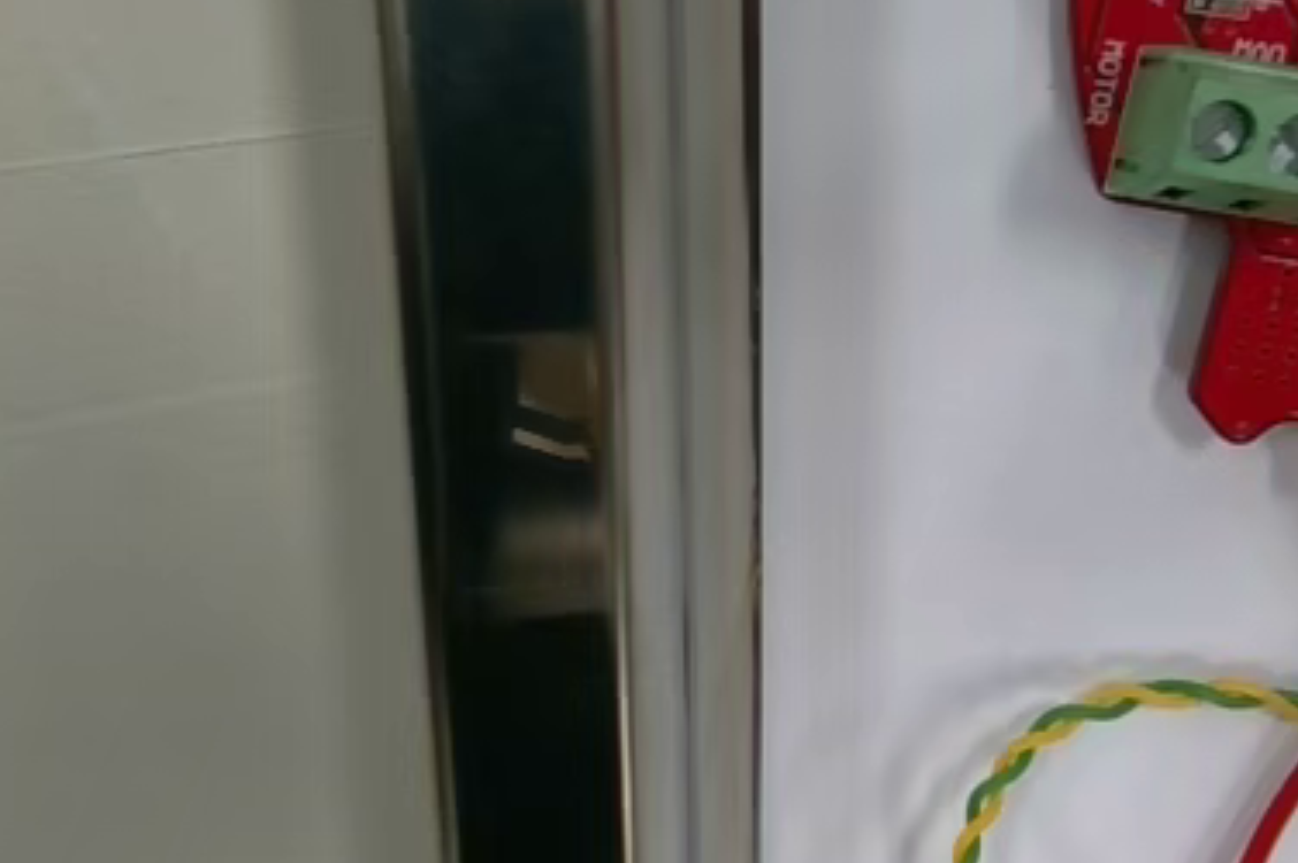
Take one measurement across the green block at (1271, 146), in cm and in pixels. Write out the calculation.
True span ≈ 1.0 cm
Edge pixels: (1260, 218), (1285, 65)
Span in pixels = √((1285 - 1260)² + (218 - 65)²) = 155 px
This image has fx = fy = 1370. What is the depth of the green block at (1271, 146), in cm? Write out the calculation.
Depth = focal length × true span / span in pixels = 1370 × 1.0 / 155 = 8.8 cm
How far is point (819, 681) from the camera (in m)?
0.112
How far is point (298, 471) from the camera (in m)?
0.106
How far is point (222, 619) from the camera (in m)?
0.110
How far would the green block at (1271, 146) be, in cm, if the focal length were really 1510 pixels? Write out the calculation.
Depth = focal length × true span / span in pixels = 1510 × 1.0 / 155 = 9.7 cm
